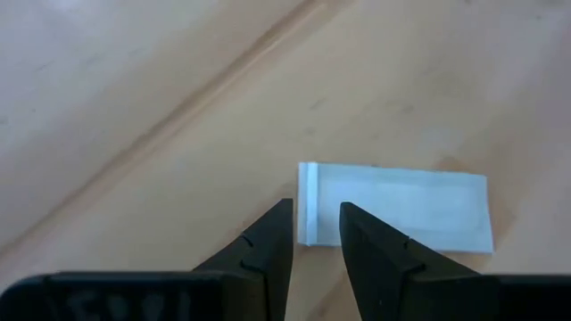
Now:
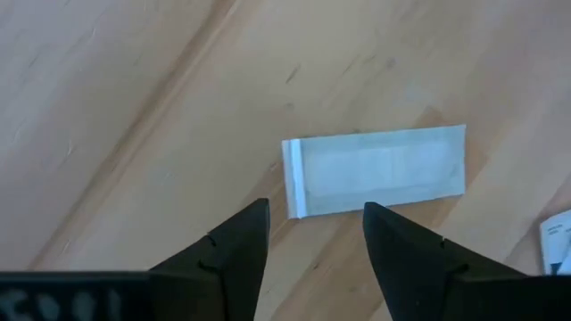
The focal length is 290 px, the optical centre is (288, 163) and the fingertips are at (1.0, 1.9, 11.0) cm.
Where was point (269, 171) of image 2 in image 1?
[280, 191]
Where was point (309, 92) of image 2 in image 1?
[330, 122]
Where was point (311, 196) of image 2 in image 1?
[323, 223]
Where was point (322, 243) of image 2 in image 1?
[330, 282]
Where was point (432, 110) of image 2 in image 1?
[450, 158]
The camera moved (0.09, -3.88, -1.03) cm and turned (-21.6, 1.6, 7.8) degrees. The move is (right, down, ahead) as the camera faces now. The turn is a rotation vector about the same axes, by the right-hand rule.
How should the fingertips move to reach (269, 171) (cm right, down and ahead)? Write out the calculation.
In image 1: (280, 191)
Lens distortion: small
Corrected for the turn = (280, 191) rotated by (21.6, -1.6, -7.8) degrees = (268, 81)
Parallax in y = 81 - 171 = -90 px
Pixels from centre = 81 - 163 = -82 px
Depth = (focal length × move down - pixels from centre × move ahead) / parallax = (290 × (-3.88) - (-82) × (-1.03)) / (-90) = (-1125.2 - 84.46) / (-90) = -1209.66 / (-90) = 13.4 cm
Right of the camera = (x - centre x) × depth / focal length = (269 - 288) × 13.4 / 290 = -0.9 cm
Down from the camera = (y - centre y) × depth / focal length = (171 - 163) × 13.4 / 290 = 0.4 cm
From the fingertips = (right, down, depth) - fingertips = (-0.9, 0.4, 13.4) - (1.0, 1.9, 11.0) = (-1.9, -1.5, 2.4) cm
Between the fingers? no
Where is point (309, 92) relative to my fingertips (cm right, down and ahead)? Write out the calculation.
In image 1: (330, 122)
Lens distortion: small
Corrected for the turn = (330, 122) rotated by (21.6, -1.6, -7.8) degrees = (312, -7)
Parallax in y = -7 - 92 = -99 px
Pixels from centre = -7 - 163 = -170 px
Depth = (focal length × move down - pixels from centre × move ahead) / parallax = (290 × (-3.88) - (-170) × (-1.03)) / (-99) = (-1125.2 - 175.1) / (-99) = -1300.3 / (-99) = 13.1 cm
Right of the camera = (x - centre x) × depth / focal length = (309 - 288) × 13.1 / 290 = 0.9 cm
Down from the camera = (y - centre y) × depth / focal length = (92 - 163) × 13.1 / 290 = -3.2 cm
From the fingertips = (right, down, depth) - fingertips = (0.9, -3.2, 13.1) - (1.0, 1.9, 11.0) = (-0.1, -5.1, 2.1) cm
Between the fingers? no
